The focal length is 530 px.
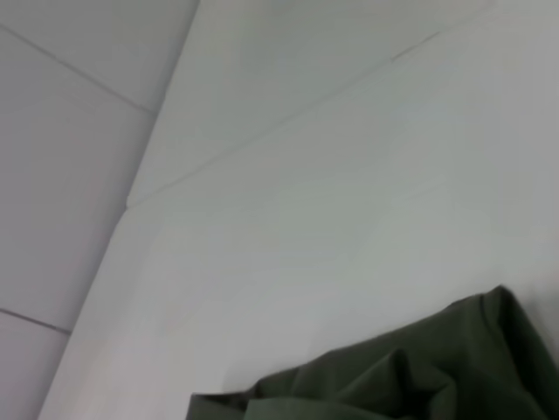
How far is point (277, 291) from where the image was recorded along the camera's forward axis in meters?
0.39

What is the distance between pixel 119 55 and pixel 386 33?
2.075 feet

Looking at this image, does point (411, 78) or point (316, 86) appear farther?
point (316, 86)

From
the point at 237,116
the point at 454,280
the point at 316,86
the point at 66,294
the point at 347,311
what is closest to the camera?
the point at 454,280

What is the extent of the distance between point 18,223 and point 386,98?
0.63 metres

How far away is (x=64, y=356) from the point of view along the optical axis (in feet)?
2.44

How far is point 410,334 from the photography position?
10.52 inches

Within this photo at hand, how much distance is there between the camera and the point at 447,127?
1.066ft

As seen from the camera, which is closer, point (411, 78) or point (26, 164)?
point (411, 78)

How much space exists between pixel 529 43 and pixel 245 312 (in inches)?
10.49

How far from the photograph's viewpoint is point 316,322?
1.119ft

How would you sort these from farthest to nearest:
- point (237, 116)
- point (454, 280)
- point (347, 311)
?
point (237, 116) > point (347, 311) > point (454, 280)

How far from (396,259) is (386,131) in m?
0.10

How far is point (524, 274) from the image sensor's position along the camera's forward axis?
0.791 feet

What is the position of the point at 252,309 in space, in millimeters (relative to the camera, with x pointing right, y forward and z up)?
(-24, 408, -74)

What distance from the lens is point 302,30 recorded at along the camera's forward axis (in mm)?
576

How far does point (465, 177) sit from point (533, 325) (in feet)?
0.31

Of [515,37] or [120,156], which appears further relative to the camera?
[120,156]

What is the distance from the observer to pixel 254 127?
563mm

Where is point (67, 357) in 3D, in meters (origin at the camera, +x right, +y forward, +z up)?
(-0.295, 0.726, -0.195)

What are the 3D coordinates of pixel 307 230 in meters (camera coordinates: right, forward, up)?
(0.017, 0.397, -0.013)

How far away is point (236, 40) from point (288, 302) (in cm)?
49.1

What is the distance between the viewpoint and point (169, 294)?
548mm
